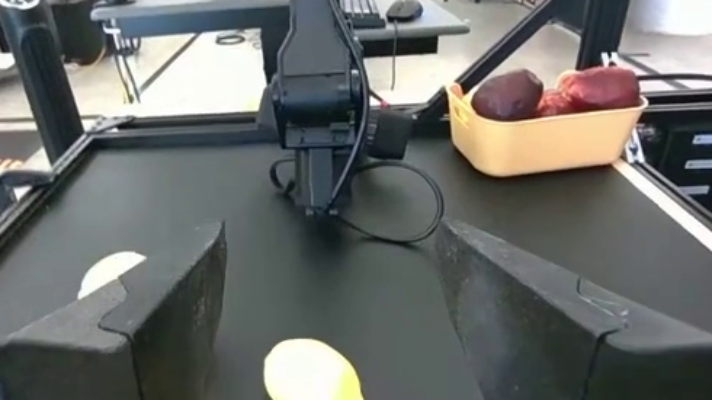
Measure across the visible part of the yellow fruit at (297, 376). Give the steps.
Physical span ≈ 6.1 cm
Edges: (263, 376), (356, 376)
Span in the image = 356 - 263 = 93 px
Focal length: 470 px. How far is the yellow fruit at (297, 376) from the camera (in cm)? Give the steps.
Distance = focal length * physical span / span in the image = 470 * 6.1 / 93 = 30.8 cm
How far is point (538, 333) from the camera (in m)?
0.068
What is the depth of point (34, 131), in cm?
302.8
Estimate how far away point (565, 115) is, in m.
0.528
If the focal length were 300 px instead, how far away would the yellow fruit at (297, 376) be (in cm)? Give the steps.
Distance = focal length * physical span / span in the image = 300 * 6.1 / 93 = 19.7 cm
